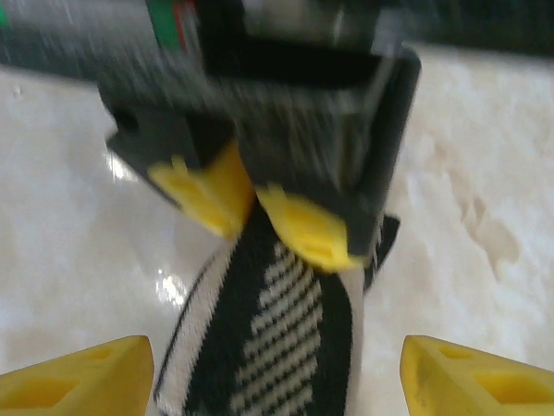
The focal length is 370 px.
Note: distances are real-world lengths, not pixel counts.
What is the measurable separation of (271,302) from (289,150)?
60 mm

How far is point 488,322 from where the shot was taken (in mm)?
176

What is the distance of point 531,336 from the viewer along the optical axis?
180 millimetres

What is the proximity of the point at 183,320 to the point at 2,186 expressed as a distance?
9.2 cm

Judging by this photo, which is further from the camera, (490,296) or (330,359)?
(490,296)

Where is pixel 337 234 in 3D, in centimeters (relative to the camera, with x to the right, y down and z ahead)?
(1.3, 0.6, 7.7)

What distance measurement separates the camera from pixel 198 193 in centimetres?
8.8

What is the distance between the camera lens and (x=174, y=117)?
0.064 meters

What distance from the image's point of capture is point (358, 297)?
4.63 inches

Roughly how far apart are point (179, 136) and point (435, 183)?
16.2 centimetres

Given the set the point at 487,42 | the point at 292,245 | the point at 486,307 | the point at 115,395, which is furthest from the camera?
the point at 486,307

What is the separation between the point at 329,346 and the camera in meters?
0.103

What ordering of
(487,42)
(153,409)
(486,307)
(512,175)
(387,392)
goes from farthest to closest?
(512,175), (486,307), (387,392), (153,409), (487,42)

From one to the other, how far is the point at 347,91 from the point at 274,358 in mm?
76

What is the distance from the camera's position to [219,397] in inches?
3.65

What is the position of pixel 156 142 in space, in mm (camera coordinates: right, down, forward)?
(-24, -13, 73)

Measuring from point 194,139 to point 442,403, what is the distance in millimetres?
75

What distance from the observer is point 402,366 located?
3.71 inches

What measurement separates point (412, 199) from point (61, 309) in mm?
163

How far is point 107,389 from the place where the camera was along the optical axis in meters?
0.064

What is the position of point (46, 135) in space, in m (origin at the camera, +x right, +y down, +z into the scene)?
(-0.094, -0.029, 0.147)

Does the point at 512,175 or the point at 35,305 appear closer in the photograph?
the point at 35,305

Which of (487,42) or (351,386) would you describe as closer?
(487,42)
